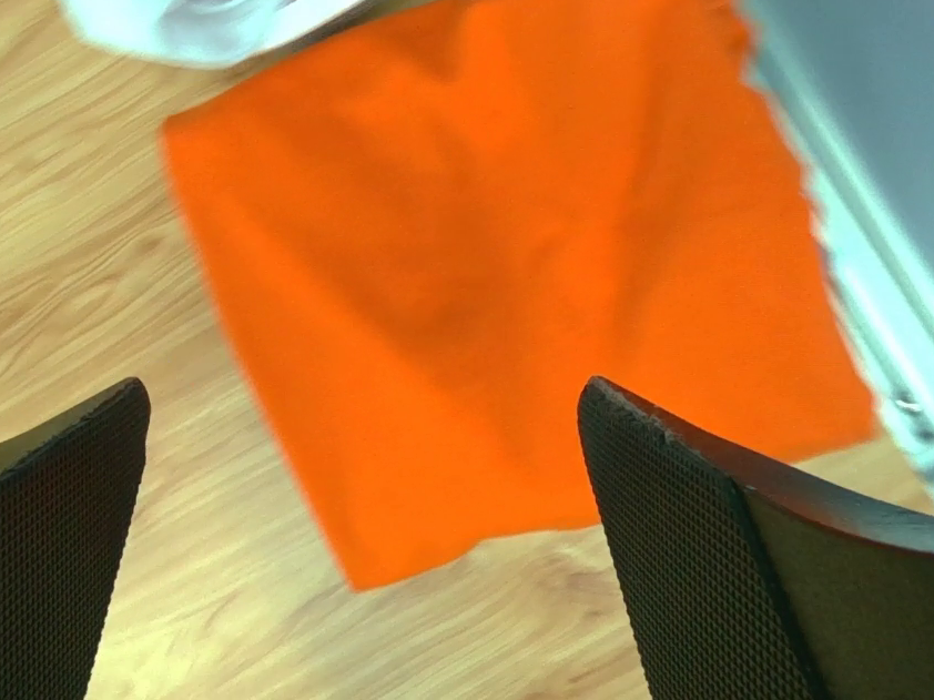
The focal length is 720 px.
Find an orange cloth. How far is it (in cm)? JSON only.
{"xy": [491, 196], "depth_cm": 29.4}
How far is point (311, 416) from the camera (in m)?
0.304
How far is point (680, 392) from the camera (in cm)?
27.5
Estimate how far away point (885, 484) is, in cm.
32.1
